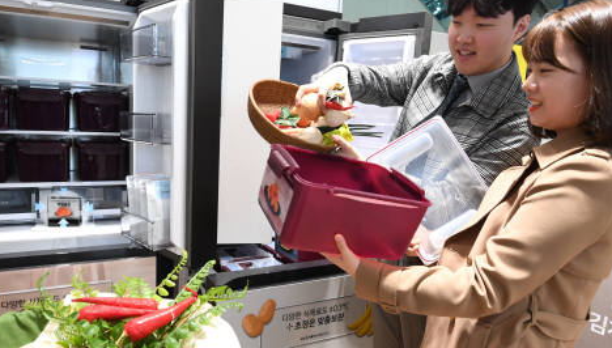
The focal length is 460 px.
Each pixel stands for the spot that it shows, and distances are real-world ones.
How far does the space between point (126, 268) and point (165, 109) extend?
812mm

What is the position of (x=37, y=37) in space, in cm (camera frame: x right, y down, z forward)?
(-158, -80, 256)

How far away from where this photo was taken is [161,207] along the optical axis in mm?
2065

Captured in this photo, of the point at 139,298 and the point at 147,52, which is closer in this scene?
the point at 139,298

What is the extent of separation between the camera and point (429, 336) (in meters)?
1.28

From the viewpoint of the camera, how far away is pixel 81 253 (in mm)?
1993

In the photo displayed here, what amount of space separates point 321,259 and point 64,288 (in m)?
1.17

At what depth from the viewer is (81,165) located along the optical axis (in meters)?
2.55

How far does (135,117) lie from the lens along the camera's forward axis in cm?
221

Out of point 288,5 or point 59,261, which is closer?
point 59,261

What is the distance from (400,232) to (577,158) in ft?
1.25

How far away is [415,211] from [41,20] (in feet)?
6.95

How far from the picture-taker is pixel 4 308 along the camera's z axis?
186cm

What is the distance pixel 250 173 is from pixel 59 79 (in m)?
1.31

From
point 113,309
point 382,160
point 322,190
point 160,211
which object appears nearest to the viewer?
point 113,309

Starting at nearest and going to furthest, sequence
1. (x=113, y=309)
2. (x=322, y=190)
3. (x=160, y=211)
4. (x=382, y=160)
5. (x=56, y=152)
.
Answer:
(x=113, y=309) → (x=322, y=190) → (x=382, y=160) → (x=160, y=211) → (x=56, y=152)

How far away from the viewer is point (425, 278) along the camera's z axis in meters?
1.04

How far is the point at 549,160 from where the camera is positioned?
105cm

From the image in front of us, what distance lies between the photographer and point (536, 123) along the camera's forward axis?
3.65 ft

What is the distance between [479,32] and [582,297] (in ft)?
2.35

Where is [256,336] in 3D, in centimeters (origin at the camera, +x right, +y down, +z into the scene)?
(-21, 69, 196)

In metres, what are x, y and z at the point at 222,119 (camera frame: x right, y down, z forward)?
(-0.39, -0.26, 2.14)

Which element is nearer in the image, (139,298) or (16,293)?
(139,298)
